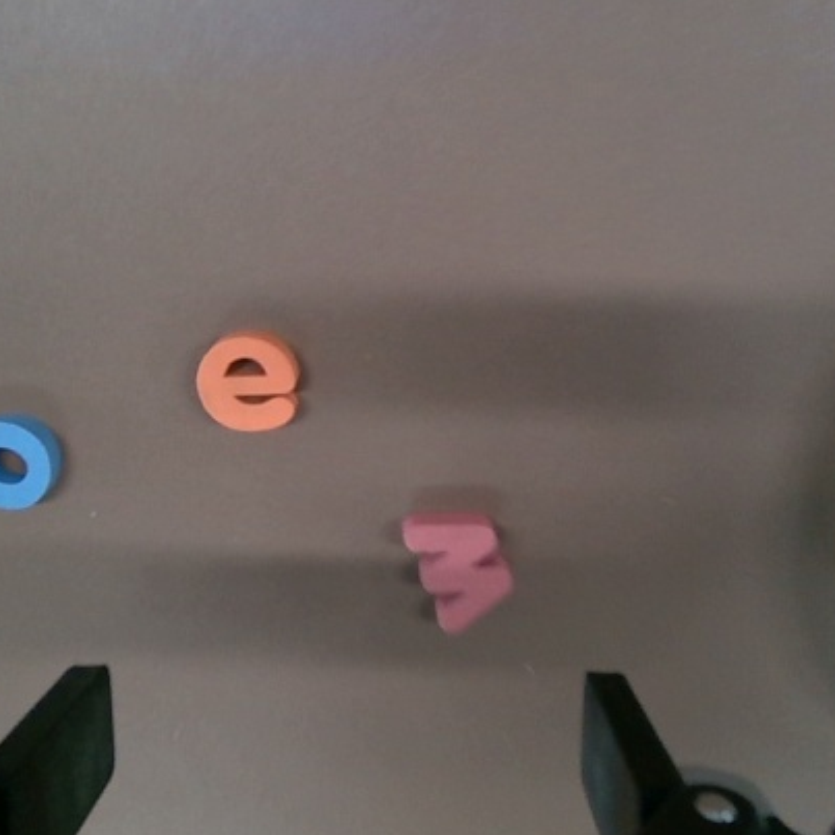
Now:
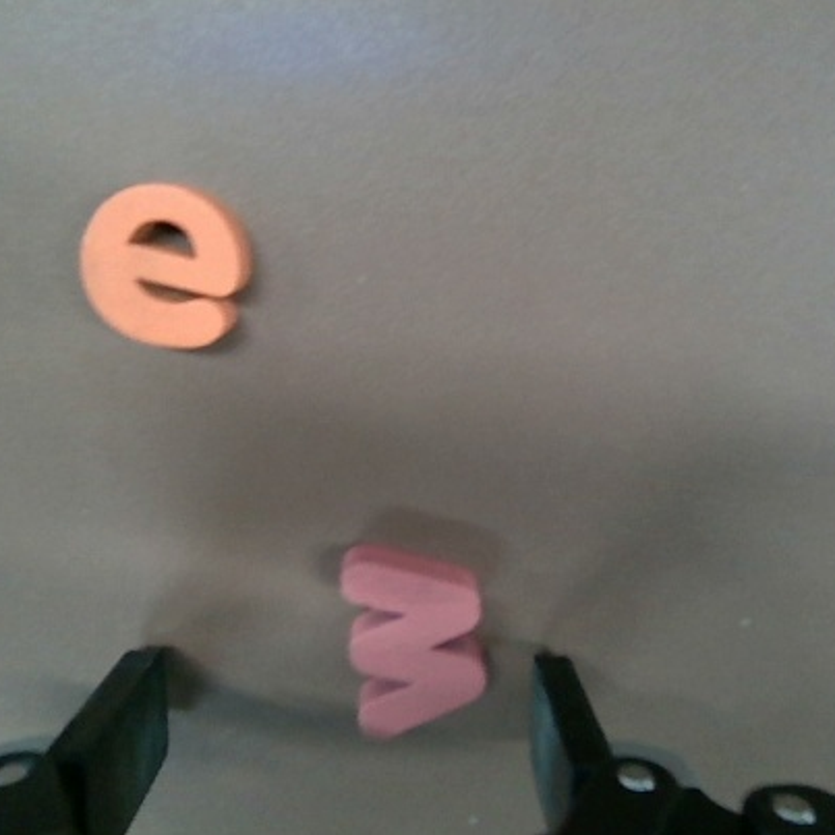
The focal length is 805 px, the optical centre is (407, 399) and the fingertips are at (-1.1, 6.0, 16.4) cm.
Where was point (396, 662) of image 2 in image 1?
[452, 581]
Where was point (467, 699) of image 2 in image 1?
[504, 594]
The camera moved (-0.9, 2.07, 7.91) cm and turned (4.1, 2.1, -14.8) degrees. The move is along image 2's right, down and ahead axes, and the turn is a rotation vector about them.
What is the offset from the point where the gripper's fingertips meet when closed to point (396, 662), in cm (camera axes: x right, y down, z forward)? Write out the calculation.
Same point in image 1: (452, 581)
Lens distortion: small
Corrected for the turn = (452, 581) rotated by (-4.1, -2.1, 14.8) degrees = (367, 644)
Disparity in x = 367 - 396 = -29 px
Pixels from centre = 367 - 407 = -40 px
Depth = (focal length · move right - pixels from centre · move ahead) / disparity = (805 · (-0.9) - (-40) · 7.91) / (-29) = (-724.5 - (-316.4)) / (-29) = -408.1 / (-29) = 14.1 cm
Right of the camera = (x - centre x) · depth / focal length = (396 - 407) · 14.1 / 805 = -0.2 cm
Down from the camera = (y - centre y) · depth / focal length = (662 - 399) · 14.1 / 805 = 4.6 cm
From the fingertips = (right, down, depth) - fingertips = (-0.2, 4.6, 14.1) - (-1.1, 6.0, 16.4) = (0.9, -1.4, -2.3) cm
Between the fingers? maybe
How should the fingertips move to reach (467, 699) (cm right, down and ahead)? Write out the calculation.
Same point in image 1: (504, 594)
Lens distortion: small
Corrected for the turn = (504, 594) rotated by (-4.1, -2.1, 14.8) degrees = (415, 670)
Disparity in x = 415 - 467 = -52 px
Pixels from centre = 415 - 407 = 8 px
Depth = (focal length · move right - pixels from centre · move ahead) / disparity = (805 · (-0.9) - 8 · 7.91) / (-52) = (-724.5 - 63.28) / (-52) = -787.78 / (-52) = 15.1 cm
Right of the camera = (x - centre x) · depth / focal length = (467 - 407) · 15.1 / 805 = 1.1 cm
Down from the camera = (y - centre y) · depth / focal length = (699 - 399) · 15.1 / 805 = 5.6 cm
From the fingertips = (right, down, depth) - fingertips = (1.1, 5.6, 15.1) - (-1.1, 6.0, 16.4) = (2.2, -0.4, -1.3) cm
Between the fingers? maybe
